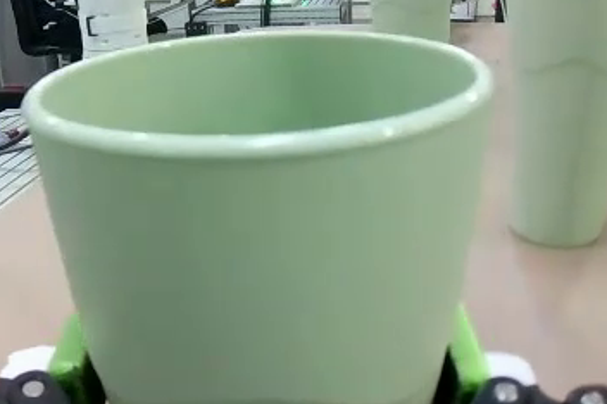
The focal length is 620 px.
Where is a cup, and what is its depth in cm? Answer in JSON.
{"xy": [266, 230], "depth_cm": 7.0}
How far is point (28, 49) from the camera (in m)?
3.11
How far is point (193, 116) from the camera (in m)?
0.13
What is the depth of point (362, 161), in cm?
6.9
